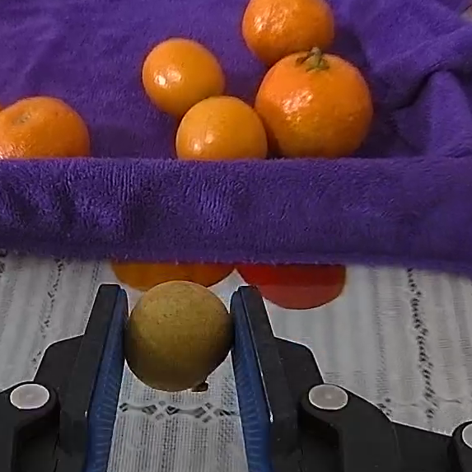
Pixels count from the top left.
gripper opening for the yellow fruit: 1 in
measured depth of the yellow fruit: 4 in
